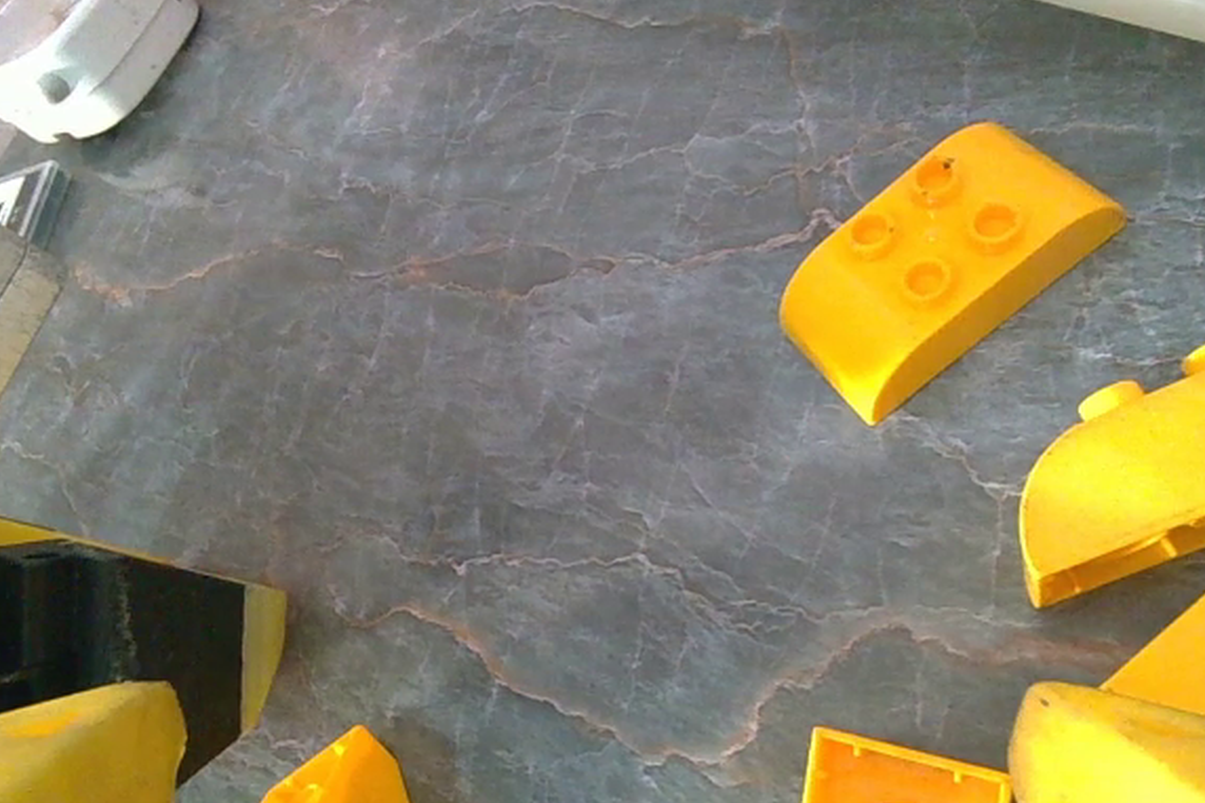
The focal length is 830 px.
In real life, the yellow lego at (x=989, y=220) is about 0.059 metres long.
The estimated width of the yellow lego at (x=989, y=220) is 0.035 metres.
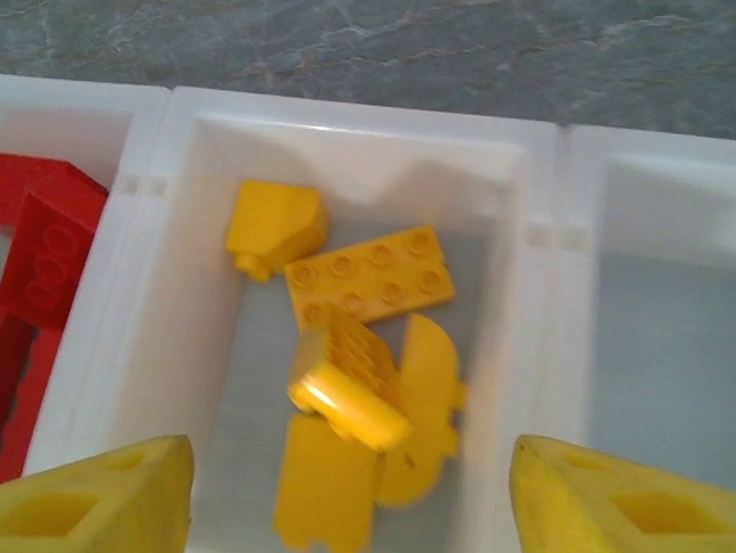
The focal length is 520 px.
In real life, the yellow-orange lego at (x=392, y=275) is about 0.063 metres long.
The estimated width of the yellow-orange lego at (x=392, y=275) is 0.030 metres.
